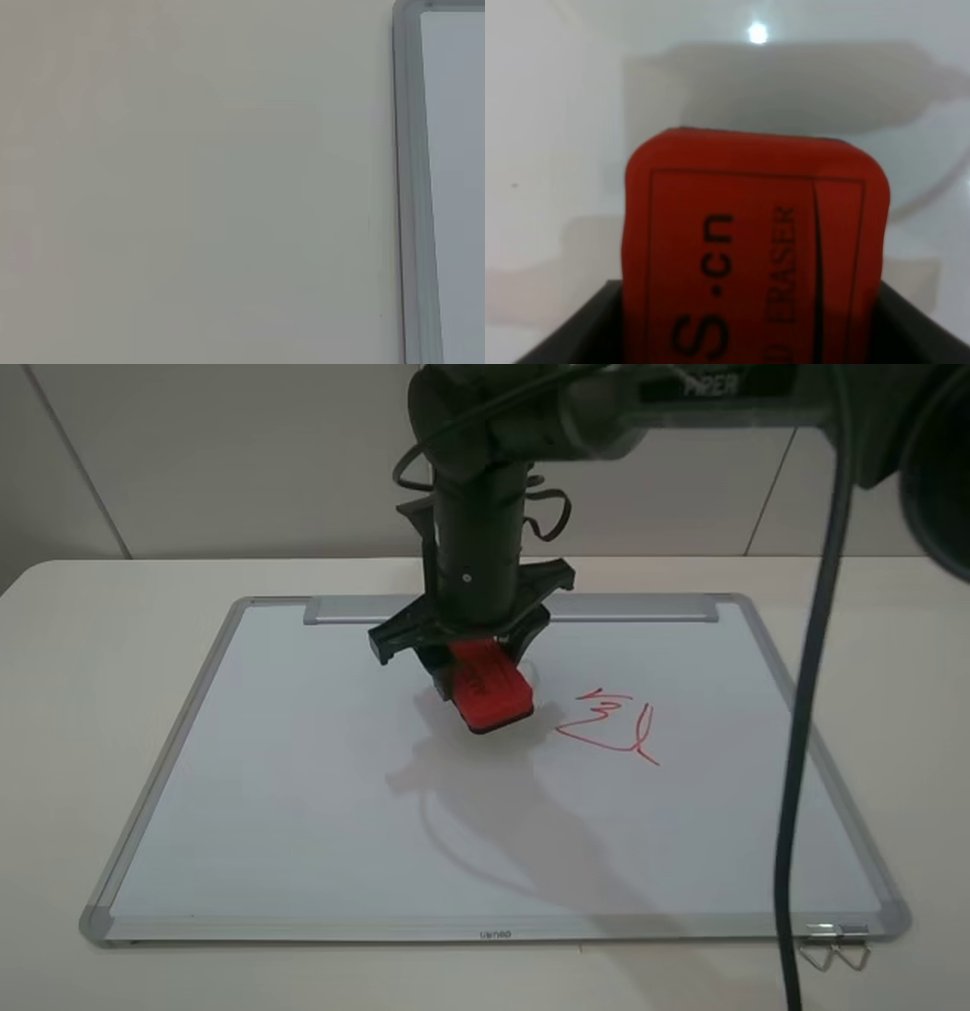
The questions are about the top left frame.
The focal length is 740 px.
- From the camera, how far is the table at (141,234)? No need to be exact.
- 41 cm
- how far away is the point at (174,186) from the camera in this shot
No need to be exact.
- 42 cm
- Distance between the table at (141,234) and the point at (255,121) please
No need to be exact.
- 10 cm
